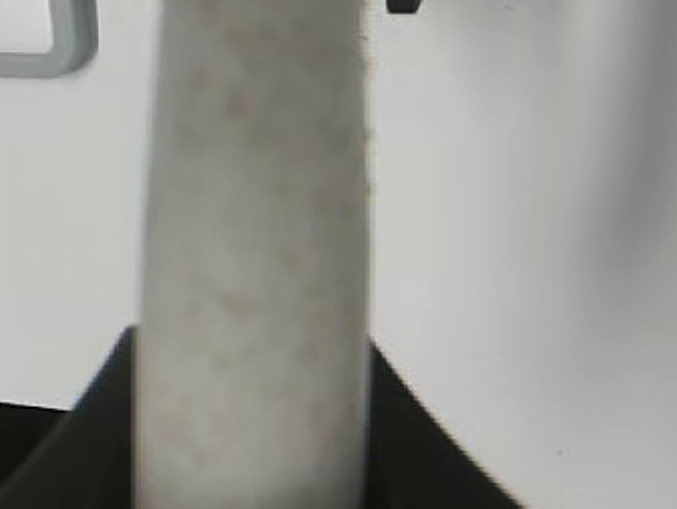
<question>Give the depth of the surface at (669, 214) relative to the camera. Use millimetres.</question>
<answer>Close to 291 millimetres.</answer>
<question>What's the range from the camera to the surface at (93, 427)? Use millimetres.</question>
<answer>Estimated at 92 millimetres.</answer>
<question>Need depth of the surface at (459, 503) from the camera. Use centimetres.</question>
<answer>Looks like 8.0 centimetres.</answer>
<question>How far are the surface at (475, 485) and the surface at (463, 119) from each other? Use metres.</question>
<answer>Close to 0.214 metres.</answer>
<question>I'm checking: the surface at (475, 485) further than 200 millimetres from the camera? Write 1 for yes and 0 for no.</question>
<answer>0</answer>
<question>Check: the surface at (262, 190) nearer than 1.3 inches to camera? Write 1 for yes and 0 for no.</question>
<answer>0</answer>
